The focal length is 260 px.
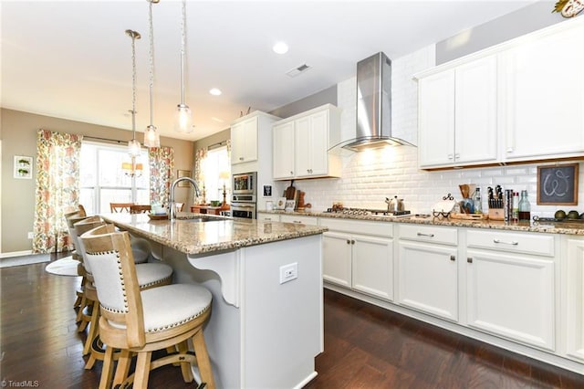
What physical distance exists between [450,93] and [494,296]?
5.86ft

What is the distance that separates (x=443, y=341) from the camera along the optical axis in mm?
2033

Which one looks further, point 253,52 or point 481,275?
point 253,52

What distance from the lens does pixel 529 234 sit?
180cm

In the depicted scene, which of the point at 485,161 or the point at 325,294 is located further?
the point at 325,294

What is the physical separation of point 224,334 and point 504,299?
2.01 metres

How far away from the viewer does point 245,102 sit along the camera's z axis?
176 inches

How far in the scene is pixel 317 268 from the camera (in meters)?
1.66

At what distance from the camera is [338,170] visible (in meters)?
3.66

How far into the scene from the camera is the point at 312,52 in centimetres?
293

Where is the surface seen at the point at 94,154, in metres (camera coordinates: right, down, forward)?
(-4.45, -0.89, 5.77)

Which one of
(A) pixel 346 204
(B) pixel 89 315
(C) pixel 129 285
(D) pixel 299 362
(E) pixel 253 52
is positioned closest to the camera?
(C) pixel 129 285

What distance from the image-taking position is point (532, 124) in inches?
78.7

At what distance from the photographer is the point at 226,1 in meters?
2.15

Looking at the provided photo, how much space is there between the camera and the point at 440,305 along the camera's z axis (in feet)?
7.27

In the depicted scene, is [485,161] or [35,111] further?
[35,111]

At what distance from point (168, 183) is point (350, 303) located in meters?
5.77

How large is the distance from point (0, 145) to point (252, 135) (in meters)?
4.69

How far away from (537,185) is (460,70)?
121cm

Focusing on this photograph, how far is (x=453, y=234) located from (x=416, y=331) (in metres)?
0.89

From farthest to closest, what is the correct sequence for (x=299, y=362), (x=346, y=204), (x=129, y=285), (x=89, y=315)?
(x=346, y=204)
(x=89, y=315)
(x=299, y=362)
(x=129, y=285)

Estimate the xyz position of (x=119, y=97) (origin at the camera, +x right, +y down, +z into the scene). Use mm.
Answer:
(-2817, -1592, 4191)

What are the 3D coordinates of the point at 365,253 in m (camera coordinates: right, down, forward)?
(0.78, 0.63, 2.73)
